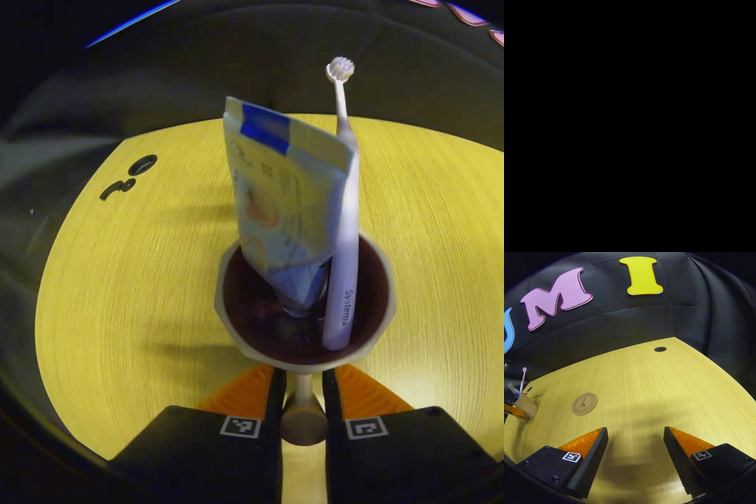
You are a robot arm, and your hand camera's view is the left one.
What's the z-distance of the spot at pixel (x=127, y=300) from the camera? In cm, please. ~22 cm
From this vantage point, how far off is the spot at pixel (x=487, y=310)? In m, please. ~0.13 m
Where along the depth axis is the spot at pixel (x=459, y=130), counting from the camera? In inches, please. ~9 in
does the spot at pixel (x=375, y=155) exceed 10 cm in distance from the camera yes
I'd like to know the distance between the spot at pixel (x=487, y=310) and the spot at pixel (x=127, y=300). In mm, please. ~372 mm
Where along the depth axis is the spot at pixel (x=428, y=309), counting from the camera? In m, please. ~0.15 m
